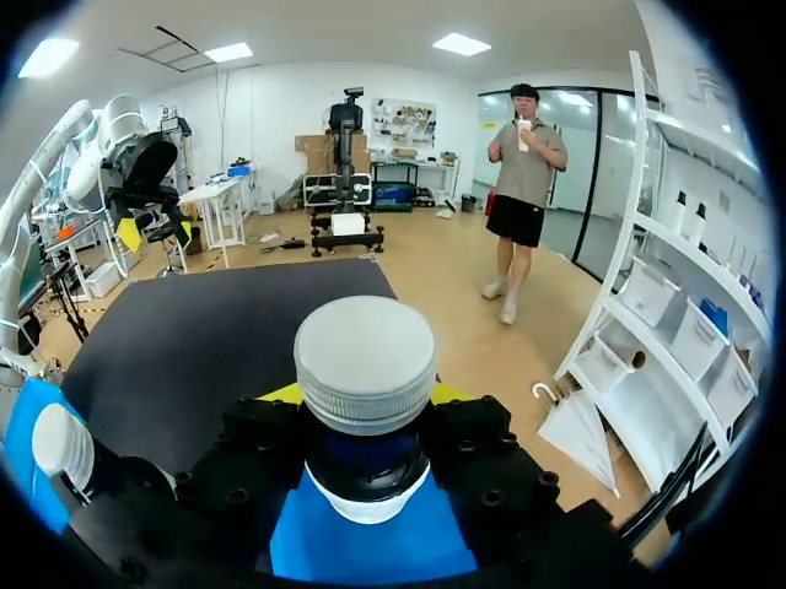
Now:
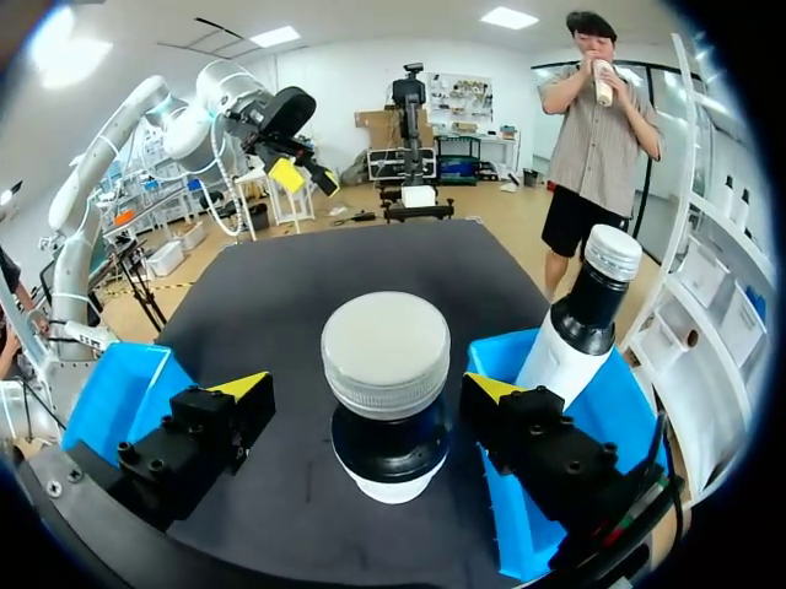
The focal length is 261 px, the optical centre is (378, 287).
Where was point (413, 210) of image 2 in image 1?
[341, 238]
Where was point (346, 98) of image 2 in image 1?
[288, 120]
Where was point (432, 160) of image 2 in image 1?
[368, 186]
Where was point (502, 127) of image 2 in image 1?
[443, 153]
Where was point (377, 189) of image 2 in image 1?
[309, 215]
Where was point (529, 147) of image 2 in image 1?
[469, 173]
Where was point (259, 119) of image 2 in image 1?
[124, 169]
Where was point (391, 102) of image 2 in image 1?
[327, 127]
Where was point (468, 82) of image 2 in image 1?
[412, 108]
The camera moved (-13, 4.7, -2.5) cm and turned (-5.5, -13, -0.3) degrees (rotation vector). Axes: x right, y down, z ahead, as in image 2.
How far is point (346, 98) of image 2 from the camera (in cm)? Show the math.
In image 1: (288, 120)
Lens distortion: too large to triangulate
Depth ≈ 322.2 cm
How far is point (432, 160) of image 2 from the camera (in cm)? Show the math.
In image 1: (368, 186)
Lens distortion: too large to triangulate
Depth ≈ 327.4 cm
